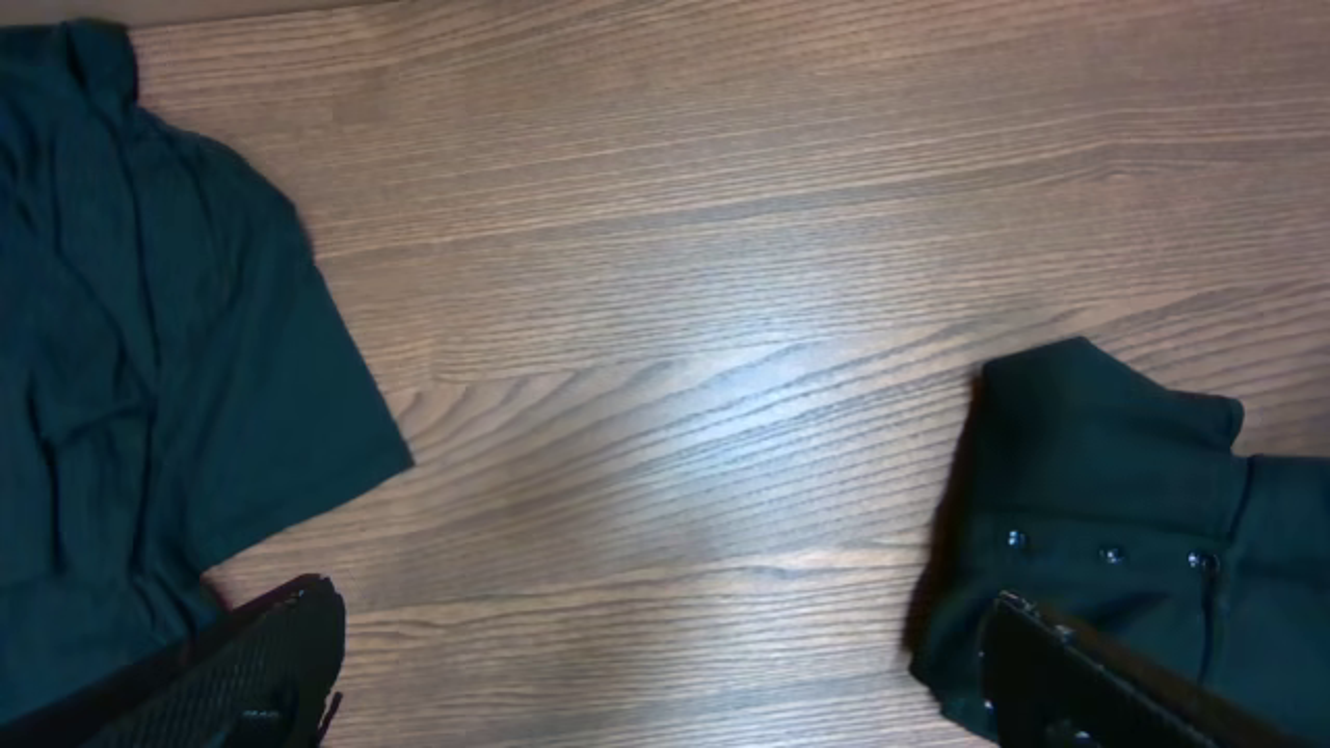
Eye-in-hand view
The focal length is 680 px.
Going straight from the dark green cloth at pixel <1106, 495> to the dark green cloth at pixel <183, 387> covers 507 millimetres.
